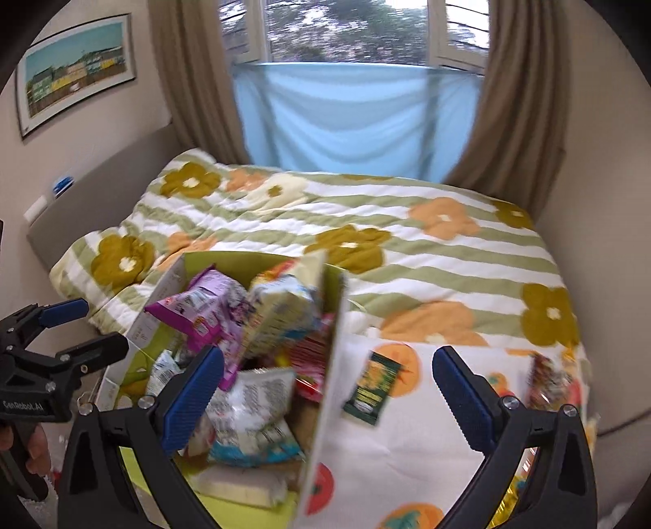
> If I'm looking through this camera, how far away is point column 285, row 350?
[A] 13.8 centimeters
[B] 7.2 centimeters
[C] 51.0 centimeters
[D] 26.5 centimeters
D
> In this picture, how far from the camera is the white printed cloth seen at column 407, row 427?
[A] 26.3 centimeters
[B] 73.4 centimeters
[C] 43.9 centimeters
[D] 15.7 centimeters
A
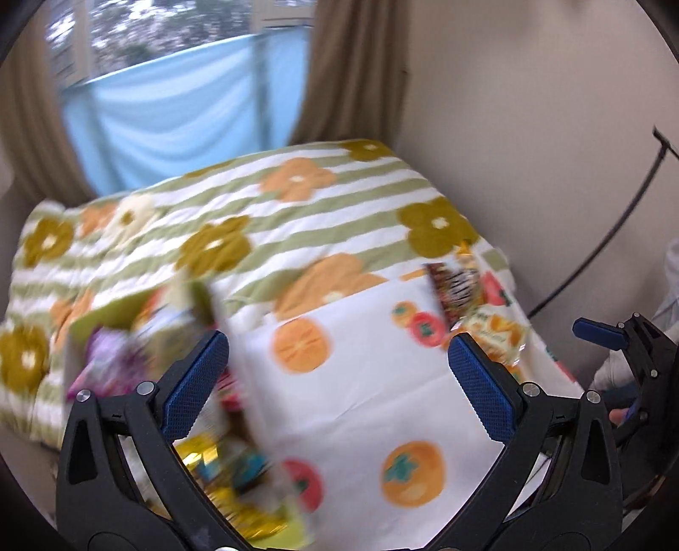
> If I'm looking through this camera, how far away is the yellow bag seen at column 221, row 462?
[A] 26.1 centimeters
[B] 11.6 centimeters
[C] 17.4 centimeters
C
> In this picture, how far from the camera is the orange packet seen at column 497, row 335?
[A] 15.7 centimeters
[B] 30.9 centimeters
B
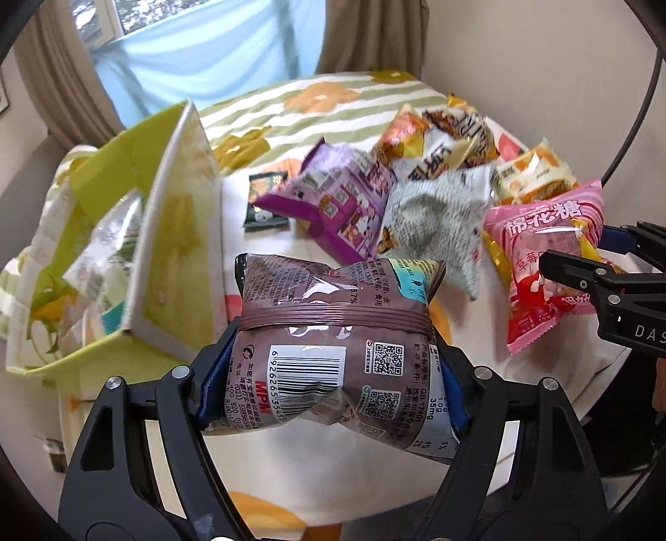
> If I'm looking through this camera, how far away is the purple bag seen at column 341, row 200?
[A] 44.5 centimeters
[B] 4.5 centimeters
[C] 9.6 centimeters
[D] 20.7 centimeters
D
> In this picture, how far from the camera is the open yellow-green carton seen at column 175, row 233?
[A] 14.4 centimeters
[B] 8.0 centimeters
A
